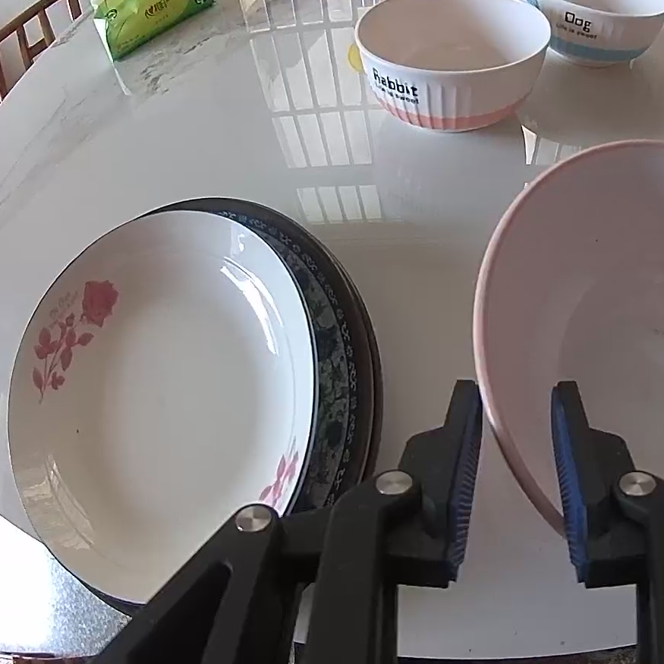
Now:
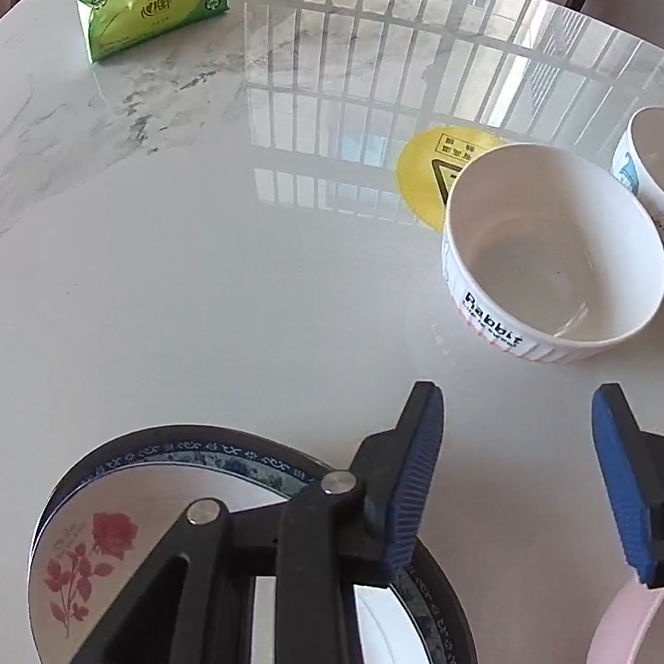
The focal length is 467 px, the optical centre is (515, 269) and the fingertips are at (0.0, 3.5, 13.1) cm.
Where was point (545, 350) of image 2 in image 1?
[451, 96]
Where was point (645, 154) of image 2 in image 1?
out of view
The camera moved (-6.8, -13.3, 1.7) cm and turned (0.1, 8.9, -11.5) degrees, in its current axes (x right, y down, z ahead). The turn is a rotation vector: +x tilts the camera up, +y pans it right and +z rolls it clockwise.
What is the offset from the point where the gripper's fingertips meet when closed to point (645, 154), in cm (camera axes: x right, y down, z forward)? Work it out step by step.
In image 1: out of view, so can't triangulate
Estimated depth ≈ 33.2 cm
Right of the camera ≈ 9.7 cm
Down from the camera ≈ -8.6 cm
Offset = (right, down, depth) − fingertips = (9.7, -8.6, 33.2) − (0.0, 3.5, 13.1) = (9.7, -12.1, 20.1) cm
Between the fingers? no
